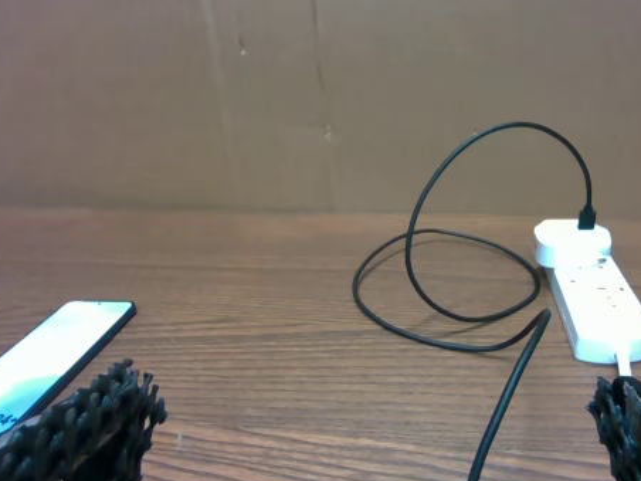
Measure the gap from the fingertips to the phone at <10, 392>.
396 millimetres.
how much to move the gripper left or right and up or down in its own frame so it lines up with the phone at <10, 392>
Left: 288 millimetres, down: 189 millimetres.
